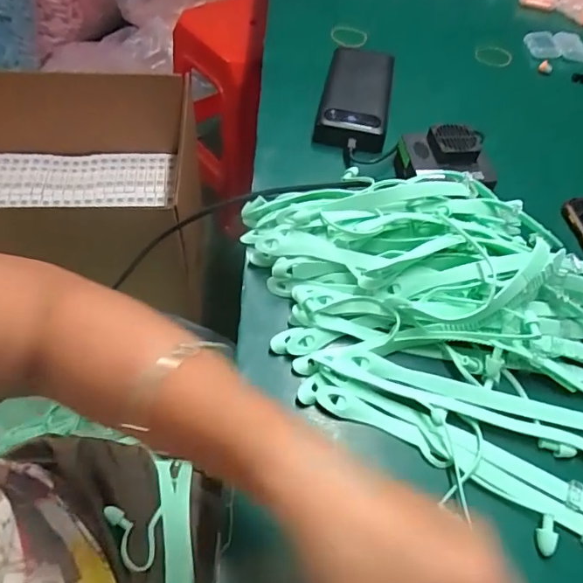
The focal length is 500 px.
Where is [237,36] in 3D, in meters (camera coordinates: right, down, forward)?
(-0.127, -0.602, 1.147)

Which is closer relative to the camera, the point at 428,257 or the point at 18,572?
the point at 18,572

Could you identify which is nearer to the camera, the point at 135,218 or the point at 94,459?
the point at 94,459

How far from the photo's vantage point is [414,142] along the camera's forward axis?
0.470m

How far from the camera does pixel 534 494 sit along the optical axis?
0.324 meters

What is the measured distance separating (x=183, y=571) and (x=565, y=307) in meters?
0.357

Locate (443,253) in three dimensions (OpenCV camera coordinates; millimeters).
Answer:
(115, -30, 377)

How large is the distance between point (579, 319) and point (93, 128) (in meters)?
0.975

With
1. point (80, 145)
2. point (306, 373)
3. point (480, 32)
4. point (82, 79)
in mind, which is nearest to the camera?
point (306, 373)

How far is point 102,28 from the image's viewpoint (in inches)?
70.93

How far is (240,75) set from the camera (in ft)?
3.610

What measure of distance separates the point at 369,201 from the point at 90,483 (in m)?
0.318

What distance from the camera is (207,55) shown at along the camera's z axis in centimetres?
114.3

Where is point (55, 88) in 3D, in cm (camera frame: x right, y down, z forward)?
(-45.7, -39.5, 96.2)

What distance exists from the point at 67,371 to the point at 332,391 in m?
0.168

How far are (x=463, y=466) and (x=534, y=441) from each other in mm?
57

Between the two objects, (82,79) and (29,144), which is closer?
(82,79)

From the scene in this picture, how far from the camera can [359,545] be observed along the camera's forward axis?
203 millimetres

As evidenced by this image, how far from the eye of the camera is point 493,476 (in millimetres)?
327

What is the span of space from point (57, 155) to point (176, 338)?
3.216 ft

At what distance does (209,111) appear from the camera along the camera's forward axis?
1.372 metres

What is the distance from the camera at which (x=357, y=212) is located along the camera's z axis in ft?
1.314

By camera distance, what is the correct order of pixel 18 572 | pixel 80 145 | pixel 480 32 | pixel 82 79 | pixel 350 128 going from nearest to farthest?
pixel 18 572 < pixel 350 128 < pixel 480 32 < pixel 82 79 < pixel 80 145
